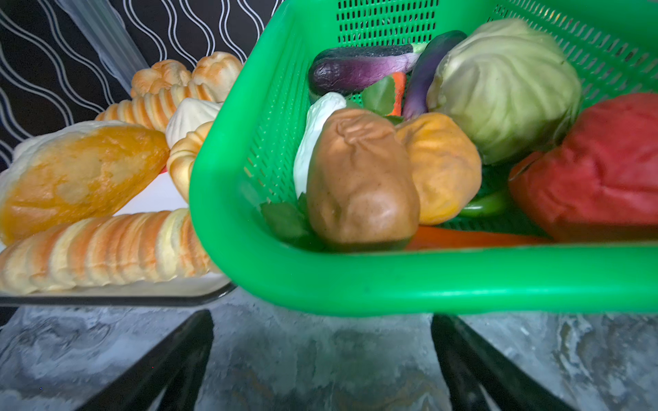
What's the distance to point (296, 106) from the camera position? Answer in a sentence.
The distance from the camera to point (296, 106) is 223 mm.
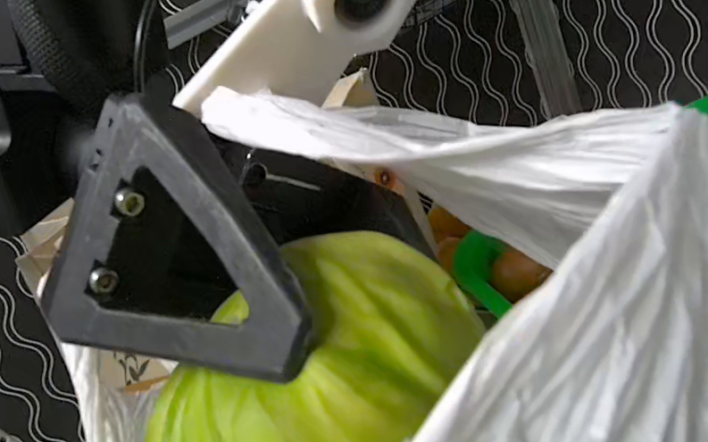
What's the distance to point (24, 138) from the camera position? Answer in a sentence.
The distance from the camera to point (24, 138) is 250 mm.
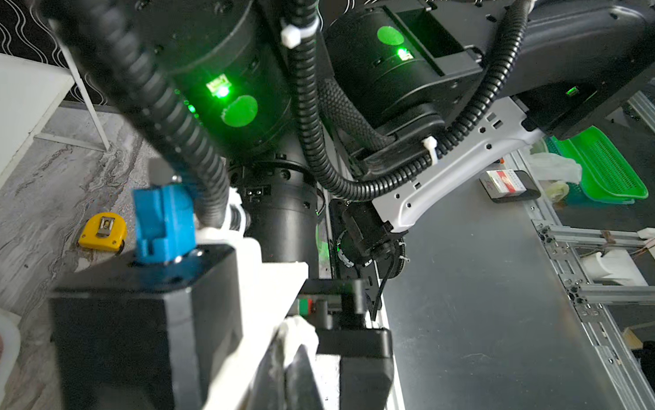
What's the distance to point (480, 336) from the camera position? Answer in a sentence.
The distance from the camera to point (480, 336) is 578 mm.
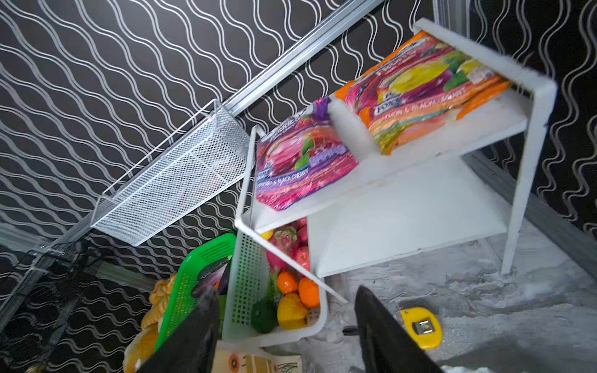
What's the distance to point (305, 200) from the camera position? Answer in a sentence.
The distance from the camera to point (305, 200) is 245 mm.
